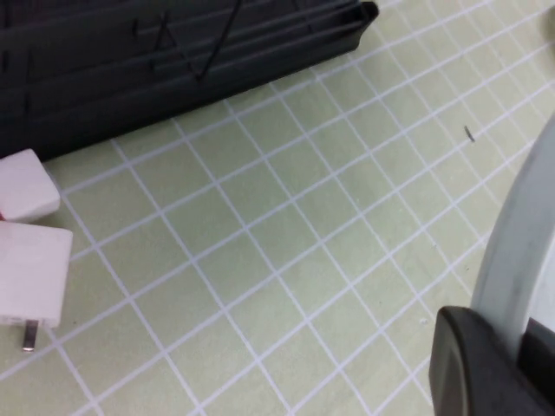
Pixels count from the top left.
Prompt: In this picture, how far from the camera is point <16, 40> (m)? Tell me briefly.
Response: Approximately 0.24 m.

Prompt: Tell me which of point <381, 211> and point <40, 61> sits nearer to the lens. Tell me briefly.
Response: I'd say point <40, 61>.

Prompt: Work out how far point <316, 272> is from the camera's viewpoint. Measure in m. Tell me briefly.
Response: It's 0.41 m away.

